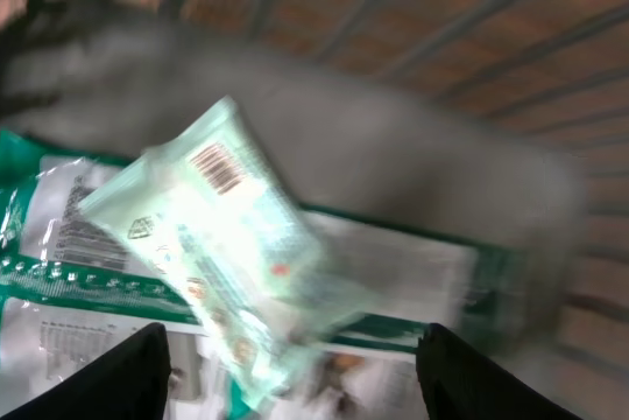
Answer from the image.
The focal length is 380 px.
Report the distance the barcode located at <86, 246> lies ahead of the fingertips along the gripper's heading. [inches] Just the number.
3.0
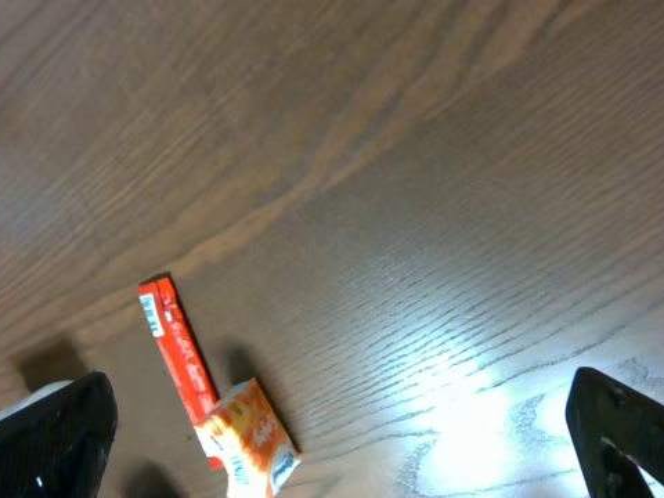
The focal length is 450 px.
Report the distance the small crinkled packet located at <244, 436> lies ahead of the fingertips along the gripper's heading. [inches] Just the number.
5.7
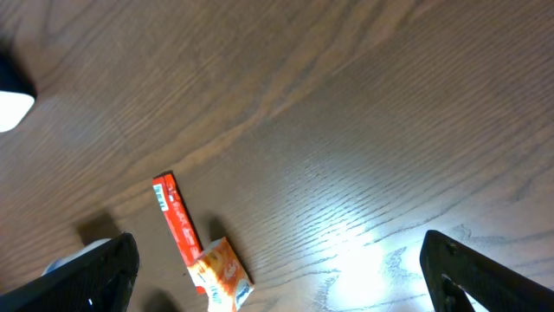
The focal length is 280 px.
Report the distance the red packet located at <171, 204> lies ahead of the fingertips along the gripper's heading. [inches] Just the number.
8.3
